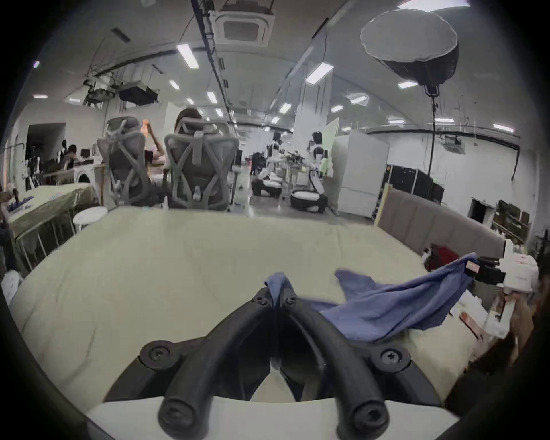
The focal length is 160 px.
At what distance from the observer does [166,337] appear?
0.745 feet

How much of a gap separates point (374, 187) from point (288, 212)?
196.6cm

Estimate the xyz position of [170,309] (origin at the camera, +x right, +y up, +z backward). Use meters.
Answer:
(-0.249, -0.211, -0.296)

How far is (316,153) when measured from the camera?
105.60 inches

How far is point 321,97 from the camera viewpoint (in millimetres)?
4719

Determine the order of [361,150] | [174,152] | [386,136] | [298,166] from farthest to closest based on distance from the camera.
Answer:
[386,136] > [298,166] > [361,150] > [174,152]

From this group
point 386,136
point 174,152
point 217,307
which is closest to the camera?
point 217,307

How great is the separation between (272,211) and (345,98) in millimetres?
6449

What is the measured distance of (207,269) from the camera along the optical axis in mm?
467

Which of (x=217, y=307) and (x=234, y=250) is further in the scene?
(x=234, y=250)

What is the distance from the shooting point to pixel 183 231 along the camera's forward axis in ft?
2.19

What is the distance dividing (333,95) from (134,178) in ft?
23.65

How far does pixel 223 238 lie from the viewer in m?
0.68

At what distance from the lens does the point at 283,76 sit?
4.73 m

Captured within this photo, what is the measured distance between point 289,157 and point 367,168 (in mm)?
1627

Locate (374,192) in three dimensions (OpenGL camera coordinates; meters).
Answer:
(2.124, 0.604, -3.042)

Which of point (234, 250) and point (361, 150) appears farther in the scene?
point (361, 150)

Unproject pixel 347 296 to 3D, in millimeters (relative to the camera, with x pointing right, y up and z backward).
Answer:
(225, -235, -441)

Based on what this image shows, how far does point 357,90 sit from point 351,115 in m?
1.25

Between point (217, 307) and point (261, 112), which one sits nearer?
point (217, 307)

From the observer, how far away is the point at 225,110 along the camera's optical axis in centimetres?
619.1

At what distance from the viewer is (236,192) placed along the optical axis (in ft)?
11.97

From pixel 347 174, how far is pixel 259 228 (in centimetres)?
273.7
